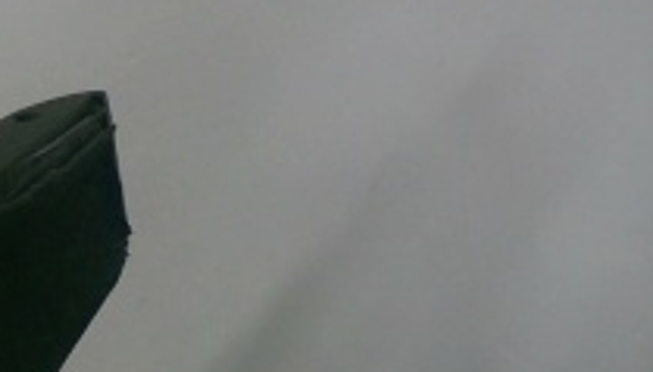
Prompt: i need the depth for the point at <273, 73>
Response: Roughly 17.8 cm.

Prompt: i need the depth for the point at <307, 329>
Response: Roughly 15.6 cm.

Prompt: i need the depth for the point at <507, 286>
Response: Roughly 15.8 cm.

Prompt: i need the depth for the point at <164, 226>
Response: Roughly 16.5 cm.

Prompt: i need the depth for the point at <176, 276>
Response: Roughly 16.1 cm.

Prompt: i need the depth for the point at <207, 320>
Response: Roughly 15.8 cm.

